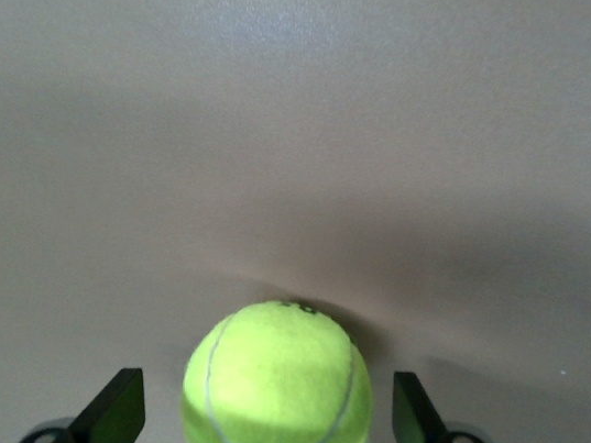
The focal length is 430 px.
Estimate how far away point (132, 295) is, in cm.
18.1
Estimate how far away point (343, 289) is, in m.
0.161
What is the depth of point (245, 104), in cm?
15.3
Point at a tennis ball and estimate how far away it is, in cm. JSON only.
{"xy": [276, 402], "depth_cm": 12.6}
